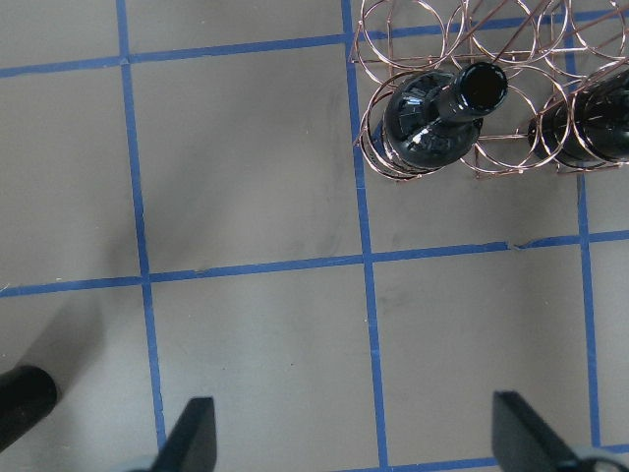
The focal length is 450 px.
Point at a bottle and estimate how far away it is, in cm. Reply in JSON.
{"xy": [435, 110], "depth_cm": 29.2}
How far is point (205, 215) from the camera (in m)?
0.50
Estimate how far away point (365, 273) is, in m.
0.50
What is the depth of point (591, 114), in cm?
36.6
